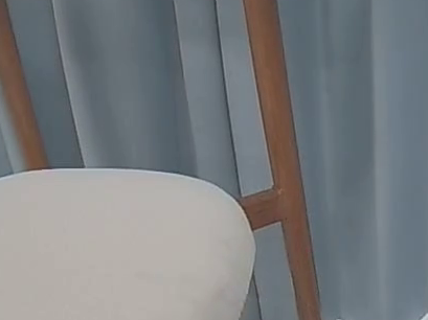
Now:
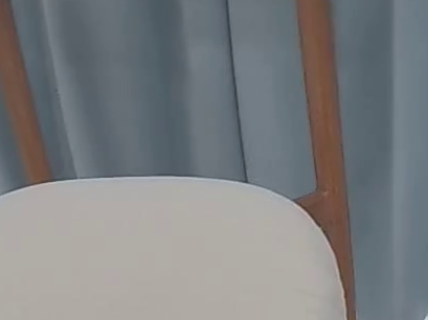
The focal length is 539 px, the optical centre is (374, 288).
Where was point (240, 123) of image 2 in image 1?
[229, 121]
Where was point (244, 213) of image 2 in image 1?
[177, 208]
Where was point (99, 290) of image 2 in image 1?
[32, 270]
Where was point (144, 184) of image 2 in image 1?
[110, 177]
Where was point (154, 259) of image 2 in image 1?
[85, 246]
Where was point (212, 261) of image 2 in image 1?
[130, 251]
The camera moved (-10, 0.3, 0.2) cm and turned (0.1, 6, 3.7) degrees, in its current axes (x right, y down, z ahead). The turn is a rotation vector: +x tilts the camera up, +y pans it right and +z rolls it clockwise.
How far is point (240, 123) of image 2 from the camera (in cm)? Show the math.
Same point in image 1: (229, 121)
Lens distortion: too large to triangulate
Depth ≈ 63.2 cm
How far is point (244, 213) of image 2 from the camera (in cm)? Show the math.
Same point in image 1: (177, 208)
Lens distortion: too large to triangulate
Depth ≈ 37.7 cm
